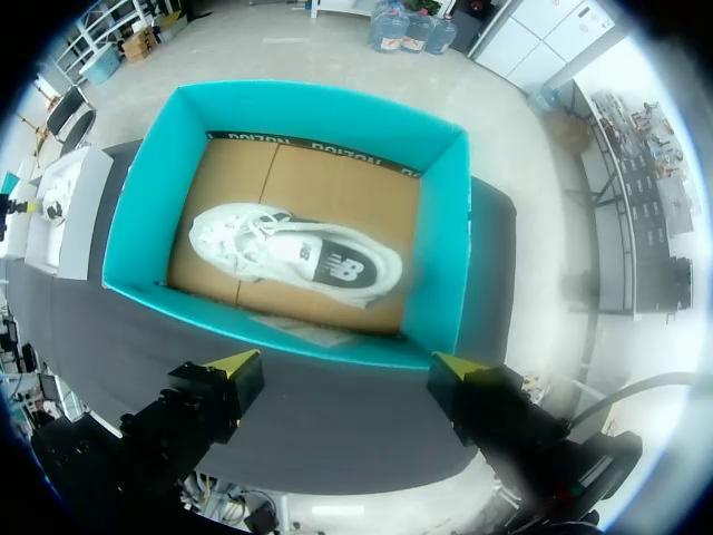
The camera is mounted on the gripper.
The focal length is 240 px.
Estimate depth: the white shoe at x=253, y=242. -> 10.0 inches
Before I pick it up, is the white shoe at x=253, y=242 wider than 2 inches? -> yep
